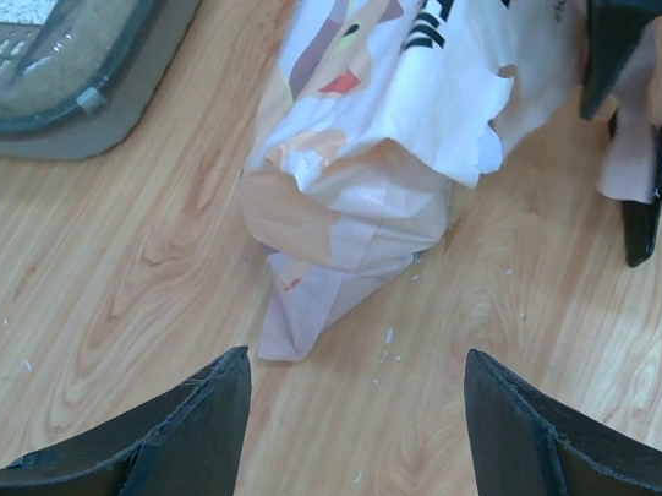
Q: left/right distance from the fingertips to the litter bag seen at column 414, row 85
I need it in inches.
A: right 0.7 in
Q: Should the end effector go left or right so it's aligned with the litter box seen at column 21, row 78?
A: left
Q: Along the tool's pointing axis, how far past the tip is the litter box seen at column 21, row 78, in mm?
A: 192 mm
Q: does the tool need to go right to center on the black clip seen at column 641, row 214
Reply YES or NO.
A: YES
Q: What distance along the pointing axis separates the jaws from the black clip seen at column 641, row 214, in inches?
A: 5.6 in
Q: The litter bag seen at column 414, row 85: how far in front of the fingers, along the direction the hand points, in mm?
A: 82 mm
